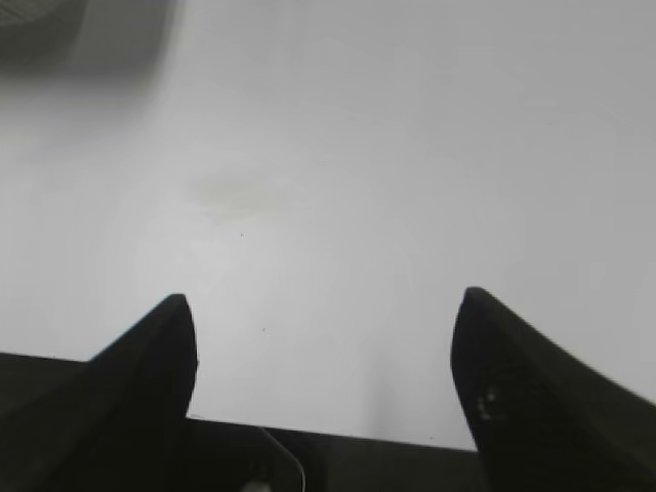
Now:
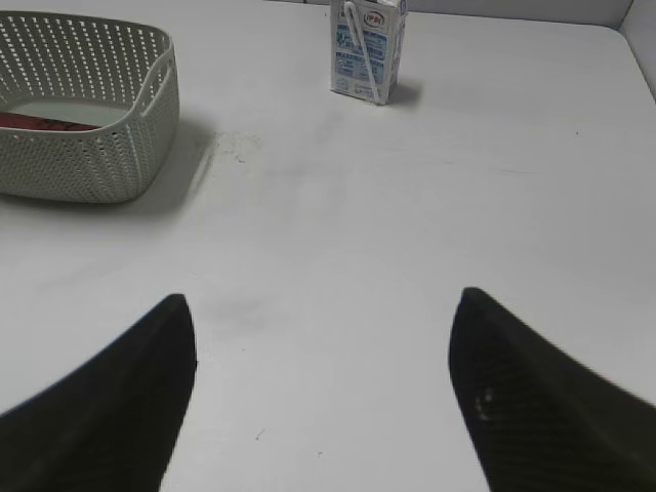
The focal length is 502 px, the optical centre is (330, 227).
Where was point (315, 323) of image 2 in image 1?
[320, 206]
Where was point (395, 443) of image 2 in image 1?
[404, 333]
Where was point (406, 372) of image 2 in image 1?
[419, 260]
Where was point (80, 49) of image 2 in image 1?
out of view
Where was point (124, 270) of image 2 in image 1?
[101, 145]
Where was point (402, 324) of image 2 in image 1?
[417, 205]
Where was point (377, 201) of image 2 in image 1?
[394, 45]
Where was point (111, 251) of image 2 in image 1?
[82, 122]
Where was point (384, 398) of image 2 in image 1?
[395, 288]
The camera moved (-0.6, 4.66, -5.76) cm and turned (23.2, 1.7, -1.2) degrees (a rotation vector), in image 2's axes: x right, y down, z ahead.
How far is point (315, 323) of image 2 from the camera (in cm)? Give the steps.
Same point in image 1: (320, 206)
Lens distortion: small
Without the rotation = (320, 206) rotated by (-23.2, -1.7, 1.2) degrees = (302, 417)
Disparity in y = 417 − 323 = 94 px
Pixels from centre = 417 − 227 = 190 px
Depth = (focal length × move down − pixels from centre × move ahead) / disparity = (502 × 4.66 − 190 × (-5.76)) / 94 = (2339.32 − (-1094.4)) / 94 = 3433.72 / 94 = 36.5 cm
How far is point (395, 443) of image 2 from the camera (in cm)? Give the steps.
Same point in image 1: (404, 333)
Lens distortion: small
Without the rotation = (404, 333) rotated by (-23.2, -1.7, 1.2) degrees = (397, 581)
Disparity in y = 581 − 443 = 138 px
Pixels from centre = 581 − 227 = 354 px
Depth = (focal length × move down − pixels from centre × move ahead) / disparity = (502 × 4.66 − 354 × (-5.76)) / 138 = (2339.32 − (-2039.04)) / 138 = 4378.36 / 138 = 31.7 cm
